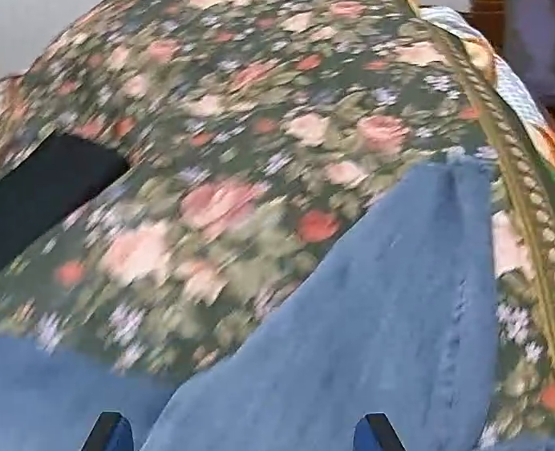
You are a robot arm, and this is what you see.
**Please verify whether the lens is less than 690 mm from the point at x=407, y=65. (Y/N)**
Y

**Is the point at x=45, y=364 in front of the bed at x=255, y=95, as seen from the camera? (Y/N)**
Y

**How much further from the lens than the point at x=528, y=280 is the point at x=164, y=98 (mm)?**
311

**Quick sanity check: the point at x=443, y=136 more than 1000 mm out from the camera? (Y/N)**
N

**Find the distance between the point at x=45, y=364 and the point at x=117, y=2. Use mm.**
705

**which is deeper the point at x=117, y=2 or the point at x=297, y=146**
point at x=117, y=2

